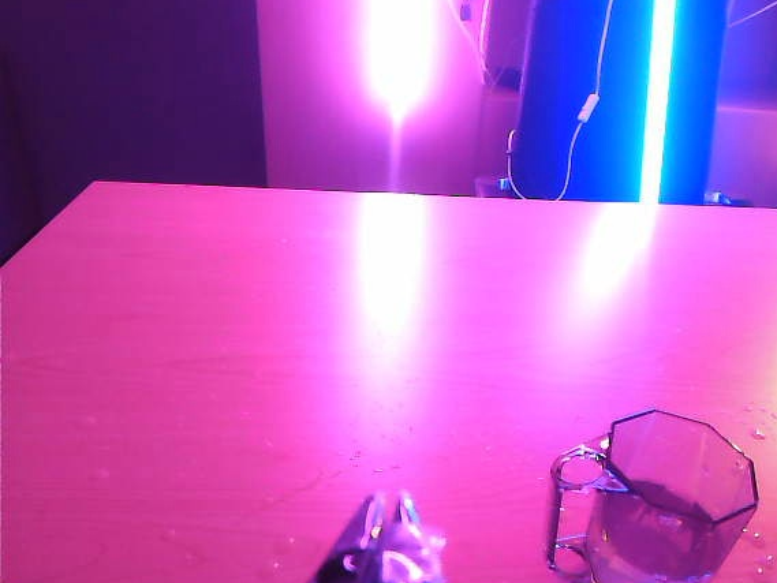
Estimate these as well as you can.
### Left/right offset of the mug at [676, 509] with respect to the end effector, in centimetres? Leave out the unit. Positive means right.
+12

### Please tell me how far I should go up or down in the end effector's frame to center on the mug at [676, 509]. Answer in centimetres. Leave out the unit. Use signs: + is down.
+17

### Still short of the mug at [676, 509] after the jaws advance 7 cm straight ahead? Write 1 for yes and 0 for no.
1

